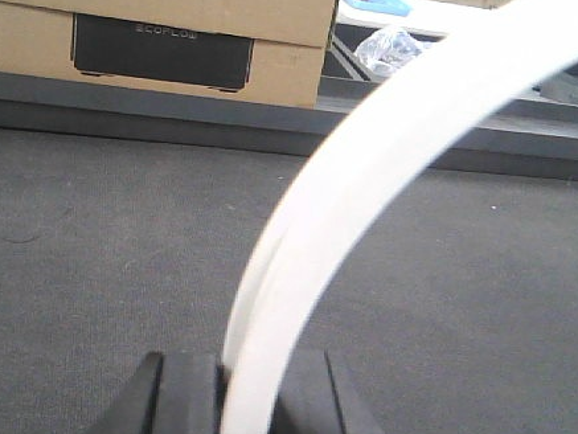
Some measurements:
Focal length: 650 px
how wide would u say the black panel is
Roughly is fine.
Approx. 7 cm.

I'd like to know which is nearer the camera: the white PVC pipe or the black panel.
The white PVC pipe.

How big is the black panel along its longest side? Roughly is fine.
Approx. 24 cm.

